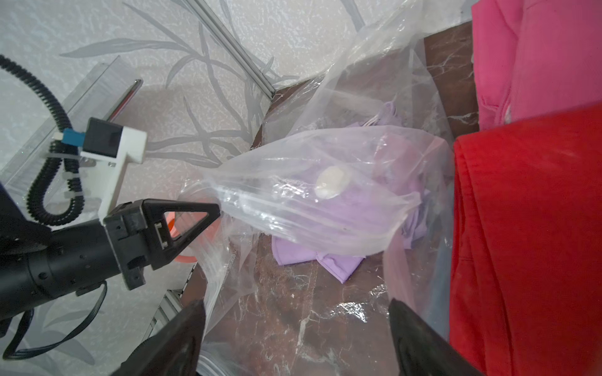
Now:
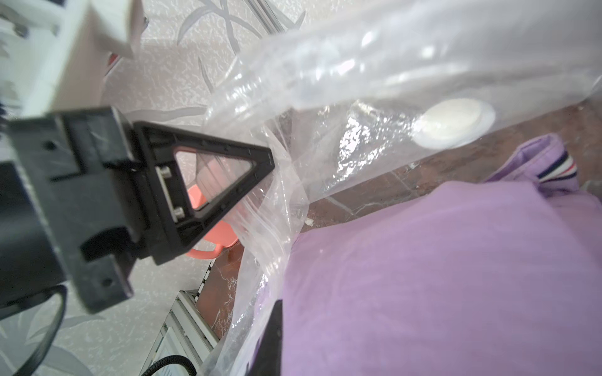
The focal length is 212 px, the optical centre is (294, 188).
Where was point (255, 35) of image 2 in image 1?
[233, 73]
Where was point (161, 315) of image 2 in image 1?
[151, 310]
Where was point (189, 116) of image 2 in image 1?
[175, 144]
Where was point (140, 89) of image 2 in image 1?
[135, 126]
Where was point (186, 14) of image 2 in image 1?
[173, 63]
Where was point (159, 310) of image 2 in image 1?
[149, 306]
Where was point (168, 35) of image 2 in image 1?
[158, 81]
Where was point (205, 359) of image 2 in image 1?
hidden
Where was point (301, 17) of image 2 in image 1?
[270, 60]
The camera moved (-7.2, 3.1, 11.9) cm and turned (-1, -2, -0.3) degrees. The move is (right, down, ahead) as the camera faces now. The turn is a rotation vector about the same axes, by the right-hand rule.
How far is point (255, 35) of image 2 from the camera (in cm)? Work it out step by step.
Same point in image 1: (233, 73)
Lens distortion: small, but non-square pixels can throw off triangulation
Depth by eye ≈ 60.9 cm
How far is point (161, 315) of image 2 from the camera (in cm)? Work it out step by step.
Same point in image 1: (151, 310)
Lens distortion: small, but non-square pixels can throw off triangulation
Depth by eye ≈ 50.4 cm
